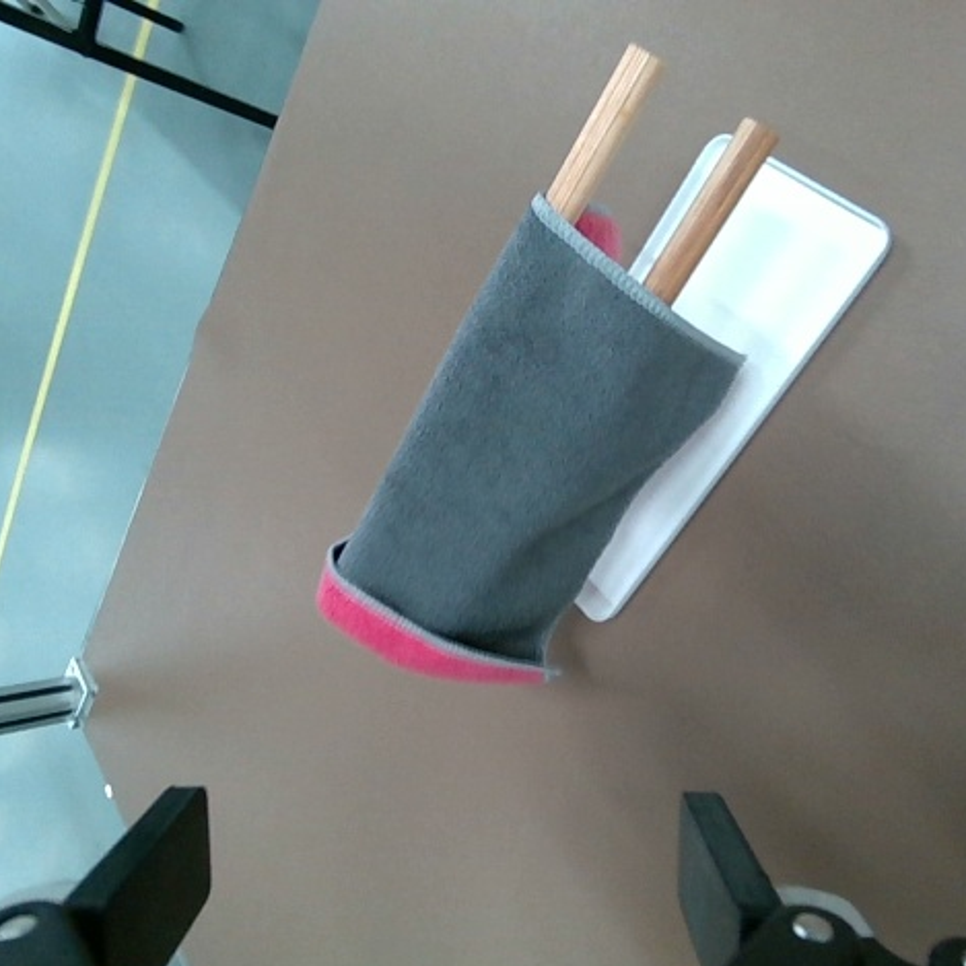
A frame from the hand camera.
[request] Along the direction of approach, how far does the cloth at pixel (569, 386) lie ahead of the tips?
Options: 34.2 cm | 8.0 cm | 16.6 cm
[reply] 16.6 cm
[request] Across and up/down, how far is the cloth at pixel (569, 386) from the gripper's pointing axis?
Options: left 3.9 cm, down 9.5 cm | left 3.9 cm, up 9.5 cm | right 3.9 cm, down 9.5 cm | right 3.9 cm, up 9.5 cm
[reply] right 3.9 cm, up 9.5 cm
